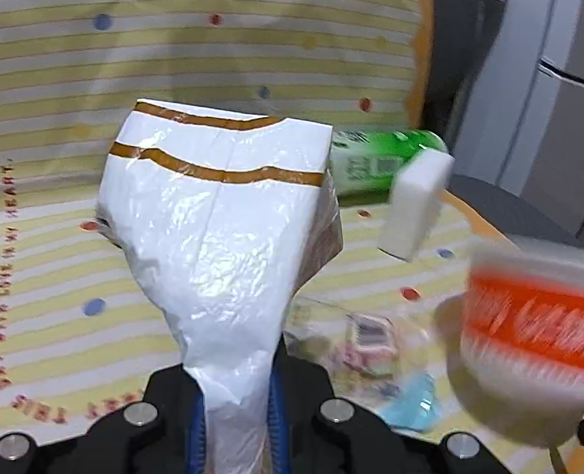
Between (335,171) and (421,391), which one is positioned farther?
(335,171)

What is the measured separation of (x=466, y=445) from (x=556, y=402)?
5.61 inches

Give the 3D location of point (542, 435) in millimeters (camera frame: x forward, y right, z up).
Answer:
(206, 166, -125)

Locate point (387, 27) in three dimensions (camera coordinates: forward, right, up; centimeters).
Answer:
(39.3, 10.9, 22.3)

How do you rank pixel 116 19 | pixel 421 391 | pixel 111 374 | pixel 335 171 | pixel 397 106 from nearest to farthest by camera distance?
pixel 111 374 < pixel 421 391 < pixel 116 19 < pixel 335 171 < pixel 397 106

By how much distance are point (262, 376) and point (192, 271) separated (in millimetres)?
32

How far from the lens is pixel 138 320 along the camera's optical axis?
9.09 inches

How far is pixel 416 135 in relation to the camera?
1.337ft

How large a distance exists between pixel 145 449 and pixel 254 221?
61 mm

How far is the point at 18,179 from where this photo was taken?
0.298 m

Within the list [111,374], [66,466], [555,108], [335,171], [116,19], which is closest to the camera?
[66,466]

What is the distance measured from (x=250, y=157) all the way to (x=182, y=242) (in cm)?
3.1

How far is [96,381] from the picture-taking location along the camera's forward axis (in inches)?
7.57

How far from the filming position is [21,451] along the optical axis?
2.13 inches

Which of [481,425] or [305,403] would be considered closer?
[305,403]

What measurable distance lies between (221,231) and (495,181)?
72.8cm

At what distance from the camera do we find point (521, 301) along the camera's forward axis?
0.577ft

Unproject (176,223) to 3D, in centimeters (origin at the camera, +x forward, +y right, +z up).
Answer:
(10.6, -3.1, 0.4)

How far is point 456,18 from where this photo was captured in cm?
42.3

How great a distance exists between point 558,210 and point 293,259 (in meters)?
0.932

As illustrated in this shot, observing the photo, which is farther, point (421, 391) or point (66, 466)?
point (421, 391)

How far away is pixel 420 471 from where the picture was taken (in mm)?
67

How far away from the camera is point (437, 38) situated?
42.4 cm
